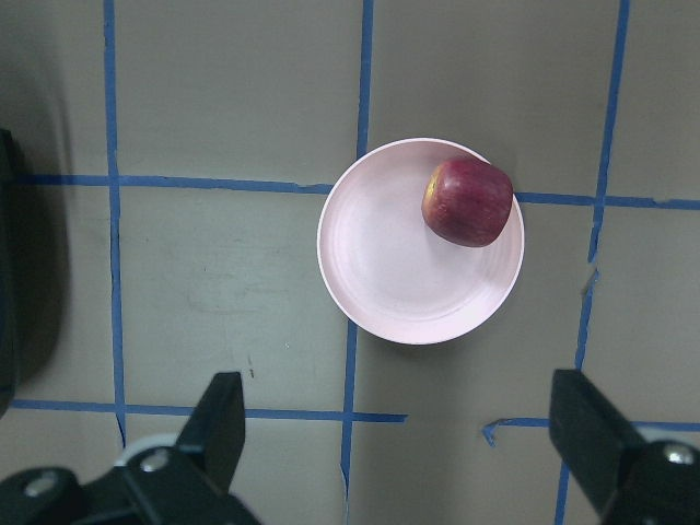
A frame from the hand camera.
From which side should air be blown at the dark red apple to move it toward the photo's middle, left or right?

Right.

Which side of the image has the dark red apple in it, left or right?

Right.

